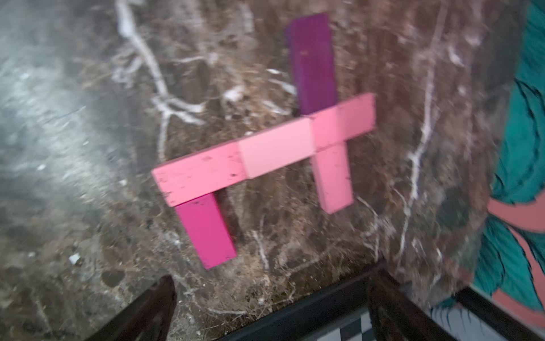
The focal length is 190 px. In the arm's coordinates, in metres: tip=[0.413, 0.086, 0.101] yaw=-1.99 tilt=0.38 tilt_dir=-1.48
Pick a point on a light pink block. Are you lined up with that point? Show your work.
Light pink block: at (333, 176)
Going straight down, the gripper lands at: (239, 207)
Gap right in the image: about 0.084 m
Gap up in the image: about 0.025 m
Image right, in the arm's axes = (cos(yaw), sin(yaw)) = (cos(-1.99), sin(-1.99)) = (-0.407, -0.913)
Image up, in the arm's axes = (-sin(yaw), cos(yaw)) = (0.913, -0.407)
Move = gap right * image right + gap up * image up = 0.084 * (-0.407, -0.913) + 0.025 * (0.913, -0.407) = (-0.011, -0.087) m
New position = tip + move = (0.413, 0.086) + (-0.011, -0.087) = (0.402, -0.001) m
Distance to move = sqrt((-0.011)^2 + (-0.087)^2) = 0.088 m
Lined up (within 0.02 m)? 0.088 >= 0.02, so no
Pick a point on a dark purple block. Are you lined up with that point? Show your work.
Dark purple block: at (312, 62)
Going straight down, the gripper lands at: (239, 207)
Gap right in the image: about 0.055 m
Gap up in the image: about 0.111 m
Image right, in the arm's axes = (cos(yaw), sin(yaw)) = (cos(-1.99), sin(-1.99)) = (-0.407, -0.913)
Image up, in the arm's axes = (-sin(yaw), cos(yaw)) = (0.913, -0.407)
Move = gap right * image right + gap up * image up = 0.055 * (-0.407, -0.913) + 0.111 * (0.913, -0.407) = (0.079, -0.095) m
New position = tip + move = (0.413, 0.086) + (0.079, -0.095) = (0.492, -0.009) m
Distance to move = sqrt(0.079^2 + (-0.095)^2) = 0.124 m
Lined up (within 0.02 m)? 0.124 >= 0.02, so no
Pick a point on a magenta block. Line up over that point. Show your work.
Magenta block: at (206, 230)
Going straight down, the gripper lands at: (239, 207)
Gap right in the image: about -0.030 m
Gap up in the image: about -0.009 m
Image right, in the arm's axes = (cos(yaw), sin(yaw)) = (cos(-1.99), sin(-1.99)) = (-0.407, -0.913)
Image up, in the arm's axes = (-sin(yaw), cos(yaw)) = (0.913, -0.407)
Move = gap right * image right + gap up * image up = -0.030 * (-0.407, -0.913) + (-0.009) * (0.913, -0.407) = (0.004, 0.031) m
New position = tip + move = (0.413, 0.086) + (0.004, 0.031) = (0.417, 0.117) m
Distance to move = sqrt(0.004^2 + 0.031^2) = 0.031 m
Already lined up (within 0.02 m)? 0.031 >= 0.02, so no
